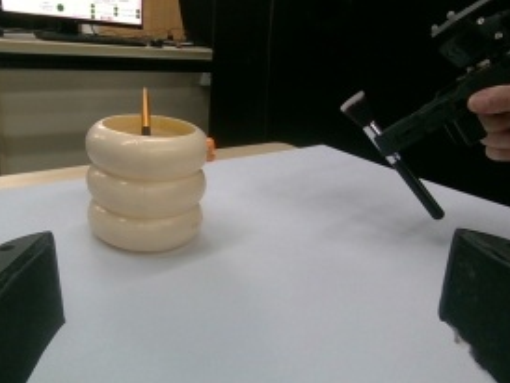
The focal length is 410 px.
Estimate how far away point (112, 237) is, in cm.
33.4
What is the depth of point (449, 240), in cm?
42.8
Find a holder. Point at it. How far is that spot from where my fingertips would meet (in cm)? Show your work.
Where the fingertips would meet: pixel (244, 246), depth ≈ 11.4 cm
Holder: pixel (146, 183), depth ≈ 31.4 cm
Forward = object depth − fingertip depth = 31.4 − 11.4 = 20.0 cm
Right of the fingertips ≈ -6.0 cm
Down from the fingertips ≈ -3.6 cm
Total distance = √(forward² + right² + down²) = √(20.0² + (-6.0)² + (-3.6)²) = 21.2 cm
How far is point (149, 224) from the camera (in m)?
0.33
